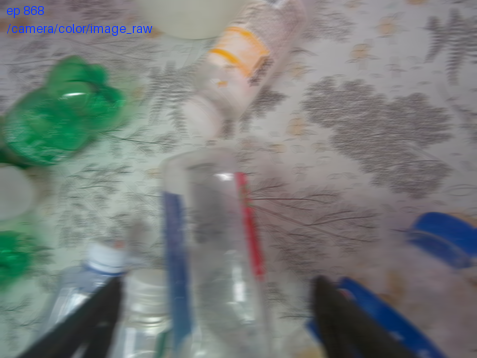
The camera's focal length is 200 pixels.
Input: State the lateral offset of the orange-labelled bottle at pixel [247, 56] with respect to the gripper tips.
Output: right by 26 mm
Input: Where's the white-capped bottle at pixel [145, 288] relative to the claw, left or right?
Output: left
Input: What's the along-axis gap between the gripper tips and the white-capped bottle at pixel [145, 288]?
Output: around 34 mm
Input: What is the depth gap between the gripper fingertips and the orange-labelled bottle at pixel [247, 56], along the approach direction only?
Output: around 119 mm
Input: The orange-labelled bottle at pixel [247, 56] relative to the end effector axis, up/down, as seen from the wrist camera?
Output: up by 94 mm
